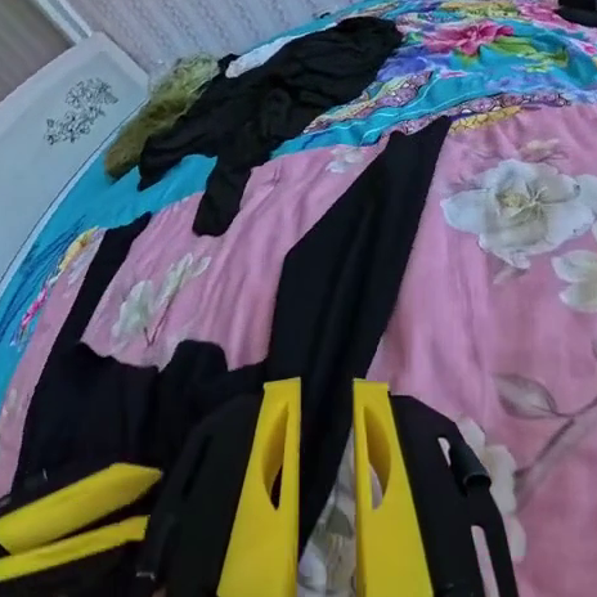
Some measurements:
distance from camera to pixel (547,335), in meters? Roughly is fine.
Approx. 0.19 meters.
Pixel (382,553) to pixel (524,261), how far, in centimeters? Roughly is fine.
Approx. 24 centimeters.
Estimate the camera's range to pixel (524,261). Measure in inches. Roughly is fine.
Approx. 9 inches.
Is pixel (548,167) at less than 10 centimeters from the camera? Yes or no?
No.
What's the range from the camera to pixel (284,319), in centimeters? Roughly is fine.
Approx. 29 centimeters.
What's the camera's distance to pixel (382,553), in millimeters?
Approx. 56 millimeters.
